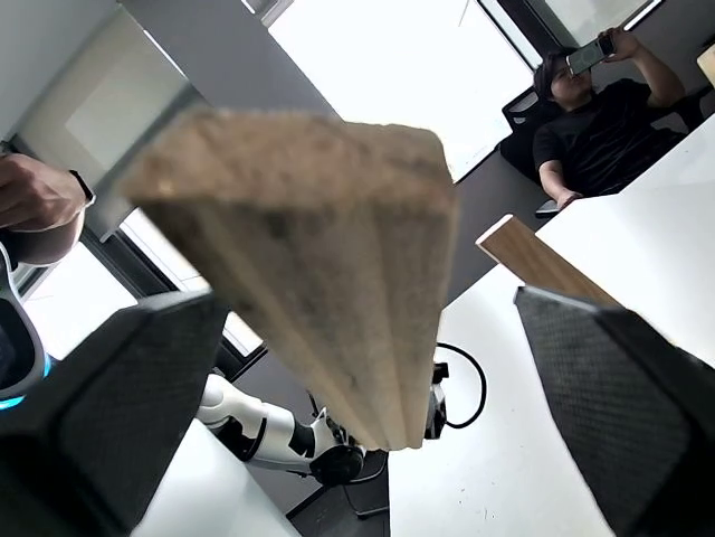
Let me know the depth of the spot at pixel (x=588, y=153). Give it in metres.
roughly 1.315 m
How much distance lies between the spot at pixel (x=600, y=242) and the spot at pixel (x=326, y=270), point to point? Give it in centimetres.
roughly 72.8 cm
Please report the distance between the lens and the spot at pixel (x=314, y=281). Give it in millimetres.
roughly 75 mm
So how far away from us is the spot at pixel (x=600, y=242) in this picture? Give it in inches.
roughly 25.1 in
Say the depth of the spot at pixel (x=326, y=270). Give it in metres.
roughly 0.072 m
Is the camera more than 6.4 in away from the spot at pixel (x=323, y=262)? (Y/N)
N
